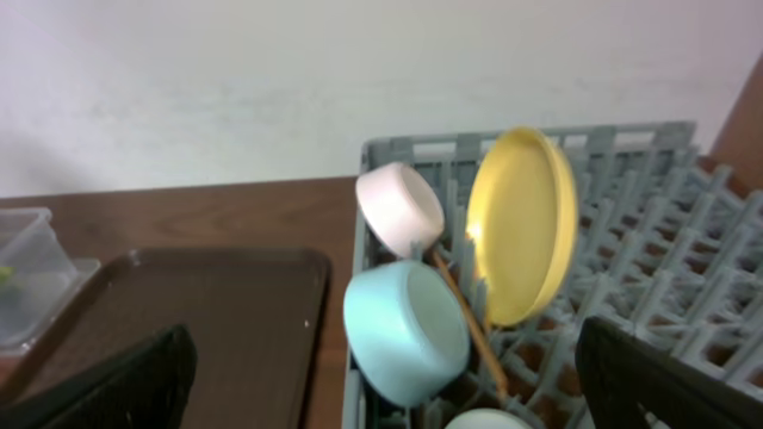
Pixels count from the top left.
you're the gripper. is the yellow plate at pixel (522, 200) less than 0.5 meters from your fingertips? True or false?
true
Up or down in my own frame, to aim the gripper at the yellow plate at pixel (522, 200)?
down
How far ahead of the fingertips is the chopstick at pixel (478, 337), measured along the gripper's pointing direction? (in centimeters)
16.6 centimeters
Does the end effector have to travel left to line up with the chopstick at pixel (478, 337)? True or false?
false
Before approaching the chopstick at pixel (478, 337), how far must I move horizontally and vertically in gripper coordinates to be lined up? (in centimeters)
right 7.9 centimeters, then down 14.6 centimeters
